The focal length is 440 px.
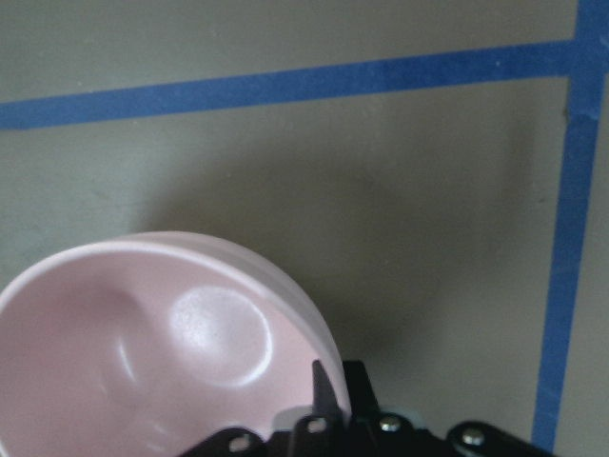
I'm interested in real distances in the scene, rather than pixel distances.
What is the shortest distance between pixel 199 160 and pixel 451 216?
0.298 feet

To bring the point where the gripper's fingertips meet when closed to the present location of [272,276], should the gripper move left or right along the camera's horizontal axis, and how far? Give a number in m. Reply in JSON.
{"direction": "left", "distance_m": 0.024}

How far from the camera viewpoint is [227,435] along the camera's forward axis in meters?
0.106

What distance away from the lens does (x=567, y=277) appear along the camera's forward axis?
157mm

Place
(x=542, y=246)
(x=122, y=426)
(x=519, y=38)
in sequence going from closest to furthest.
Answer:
(x=519, y=38), (x=542, y=246), (x=122, y=426)

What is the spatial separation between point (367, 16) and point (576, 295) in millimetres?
121

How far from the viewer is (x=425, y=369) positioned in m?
0.180

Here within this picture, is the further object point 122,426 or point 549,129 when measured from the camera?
point 122,426

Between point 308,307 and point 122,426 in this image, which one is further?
point 122,426

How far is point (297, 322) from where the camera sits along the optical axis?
13.6 cm

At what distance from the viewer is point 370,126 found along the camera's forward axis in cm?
14.5

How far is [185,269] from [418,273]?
88 mm

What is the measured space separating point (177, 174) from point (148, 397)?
0.317ft

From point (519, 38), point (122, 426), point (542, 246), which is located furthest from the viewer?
point (122, 426)

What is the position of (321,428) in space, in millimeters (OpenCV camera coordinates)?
(4, 50, 111)

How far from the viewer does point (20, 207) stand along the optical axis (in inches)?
6.83

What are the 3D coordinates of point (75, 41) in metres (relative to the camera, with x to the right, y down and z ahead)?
(-0.076, -0.063, 0.146)

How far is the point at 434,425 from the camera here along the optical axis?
0.625ft

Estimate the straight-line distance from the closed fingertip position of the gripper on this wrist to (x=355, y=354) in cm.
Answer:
2.3

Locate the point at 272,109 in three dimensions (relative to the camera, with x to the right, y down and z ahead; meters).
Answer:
(-0.011, -0.040, 0.147)

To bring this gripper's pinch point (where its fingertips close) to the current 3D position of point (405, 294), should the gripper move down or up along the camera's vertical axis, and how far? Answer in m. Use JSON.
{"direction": "up", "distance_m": 0.033}

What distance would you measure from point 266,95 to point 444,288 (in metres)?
0.095

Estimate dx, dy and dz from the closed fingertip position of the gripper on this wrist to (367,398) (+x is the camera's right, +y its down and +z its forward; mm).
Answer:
(6, -8, -30)

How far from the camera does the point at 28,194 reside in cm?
17.1

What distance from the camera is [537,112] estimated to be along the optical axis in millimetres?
138

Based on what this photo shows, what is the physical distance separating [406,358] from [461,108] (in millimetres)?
99

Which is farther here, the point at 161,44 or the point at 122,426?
the point at 122,426
